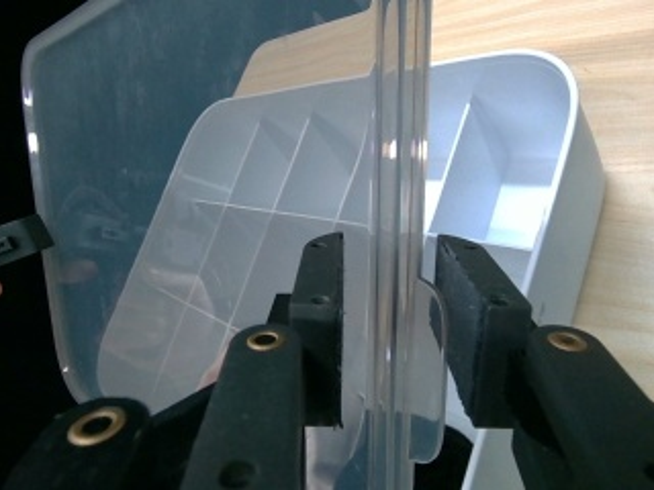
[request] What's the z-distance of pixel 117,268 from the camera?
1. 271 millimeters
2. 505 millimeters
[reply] 1
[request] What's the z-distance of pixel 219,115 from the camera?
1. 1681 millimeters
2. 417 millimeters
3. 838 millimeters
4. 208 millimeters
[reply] 4
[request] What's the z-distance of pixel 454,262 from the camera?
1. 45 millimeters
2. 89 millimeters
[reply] 2
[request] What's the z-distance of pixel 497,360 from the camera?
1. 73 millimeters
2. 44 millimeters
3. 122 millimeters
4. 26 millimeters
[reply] 1
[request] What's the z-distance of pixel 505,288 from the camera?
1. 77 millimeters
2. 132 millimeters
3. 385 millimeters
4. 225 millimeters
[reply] 1
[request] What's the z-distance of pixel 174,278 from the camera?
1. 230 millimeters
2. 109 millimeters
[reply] 1
